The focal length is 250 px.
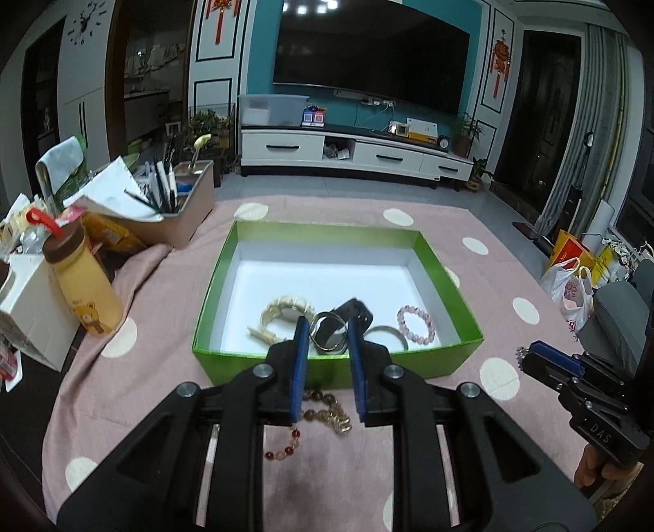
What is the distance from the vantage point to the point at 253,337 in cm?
27.1

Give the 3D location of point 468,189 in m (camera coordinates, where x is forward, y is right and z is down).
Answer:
(2.326, 1.523, -0.753)

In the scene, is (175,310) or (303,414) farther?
(175,310)

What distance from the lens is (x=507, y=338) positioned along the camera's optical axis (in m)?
0.30

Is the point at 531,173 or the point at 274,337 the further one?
the point at 531,173

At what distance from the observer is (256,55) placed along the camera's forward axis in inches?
55.60

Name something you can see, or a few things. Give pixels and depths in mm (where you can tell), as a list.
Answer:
- cream watch (285, 310): 281 mm
- green box (213, 286): 238 mm
- silver bangle (386, 334)
- yellow bottle (83, 282)
- pink bead bracelet (415, 321)
- black watch (353, 308): 244 mm

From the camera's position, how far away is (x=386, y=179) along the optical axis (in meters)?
2.02

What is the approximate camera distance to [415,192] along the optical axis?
196.1 centimetres

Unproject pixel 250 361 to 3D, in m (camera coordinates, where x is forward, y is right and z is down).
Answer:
(0.182, -0.061, 0.081)

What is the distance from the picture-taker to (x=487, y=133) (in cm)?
204.6

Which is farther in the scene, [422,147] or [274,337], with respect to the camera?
[422,147]

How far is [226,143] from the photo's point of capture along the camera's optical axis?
1680mm

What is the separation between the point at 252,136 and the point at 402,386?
6.030 feet

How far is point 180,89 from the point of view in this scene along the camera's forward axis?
2598 millimetres

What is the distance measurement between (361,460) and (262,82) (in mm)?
2186

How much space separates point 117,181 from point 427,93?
2.31 meters

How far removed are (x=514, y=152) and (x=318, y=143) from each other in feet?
7.64
